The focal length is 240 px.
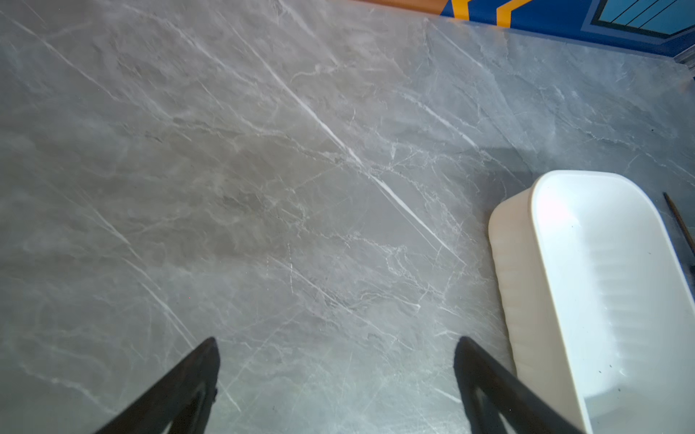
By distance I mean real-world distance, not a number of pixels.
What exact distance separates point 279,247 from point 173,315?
9.3 cm

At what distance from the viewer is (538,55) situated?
38.3cm

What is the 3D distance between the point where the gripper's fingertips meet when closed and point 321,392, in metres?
0.13

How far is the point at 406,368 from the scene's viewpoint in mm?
216

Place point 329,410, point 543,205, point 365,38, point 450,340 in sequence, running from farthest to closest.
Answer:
1. point 365,38
2. point 543,205
3. point 450,340
4. point 329,410

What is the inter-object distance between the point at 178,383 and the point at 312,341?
14.9 cm

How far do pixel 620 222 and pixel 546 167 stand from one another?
0.09m

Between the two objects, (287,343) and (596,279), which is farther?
(596,279)

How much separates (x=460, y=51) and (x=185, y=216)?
395 millimetres

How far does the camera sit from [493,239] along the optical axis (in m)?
0.26

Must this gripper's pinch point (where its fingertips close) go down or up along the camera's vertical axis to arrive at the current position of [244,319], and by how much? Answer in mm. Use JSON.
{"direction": "down", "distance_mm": 29}

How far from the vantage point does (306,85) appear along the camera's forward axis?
27.0 cm

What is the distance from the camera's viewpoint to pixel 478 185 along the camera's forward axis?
0.947 feet

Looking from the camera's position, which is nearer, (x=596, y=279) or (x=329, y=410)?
(x=329, y=410)

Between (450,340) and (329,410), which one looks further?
(450,340)

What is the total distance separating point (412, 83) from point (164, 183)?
29.2cm

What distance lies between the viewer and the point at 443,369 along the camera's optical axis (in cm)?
22.3

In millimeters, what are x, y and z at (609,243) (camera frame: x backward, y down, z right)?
(-277, 32, 304)

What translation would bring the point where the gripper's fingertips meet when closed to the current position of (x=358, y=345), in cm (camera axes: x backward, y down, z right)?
(-11.8, 5.7, 1.6)

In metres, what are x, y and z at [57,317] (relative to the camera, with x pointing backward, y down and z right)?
(-0.173, 0.069, -0.202)

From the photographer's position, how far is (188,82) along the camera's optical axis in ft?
0.79

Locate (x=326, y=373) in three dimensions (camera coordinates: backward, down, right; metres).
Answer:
(-0.201, 0.123, -0.013)

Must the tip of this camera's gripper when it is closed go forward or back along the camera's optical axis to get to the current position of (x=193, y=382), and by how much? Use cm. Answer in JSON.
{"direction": "back", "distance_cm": 1.9}

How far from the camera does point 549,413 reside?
6.2cm

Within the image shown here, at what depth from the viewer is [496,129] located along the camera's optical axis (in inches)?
12.60

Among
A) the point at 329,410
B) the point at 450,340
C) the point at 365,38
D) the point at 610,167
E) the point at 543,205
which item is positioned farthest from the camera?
the point at 610,167

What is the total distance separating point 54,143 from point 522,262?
414 millimetres
